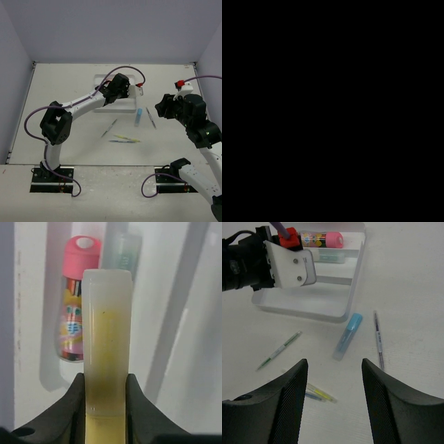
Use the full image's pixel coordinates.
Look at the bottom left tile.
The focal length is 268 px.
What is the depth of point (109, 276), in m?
0.128
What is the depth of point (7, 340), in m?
0.489
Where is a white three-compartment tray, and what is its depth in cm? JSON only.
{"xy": [175, 302], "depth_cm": 23.6}
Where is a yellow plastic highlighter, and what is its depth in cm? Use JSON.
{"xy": [107, 337], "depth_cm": 13.5}
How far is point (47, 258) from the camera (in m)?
0.301
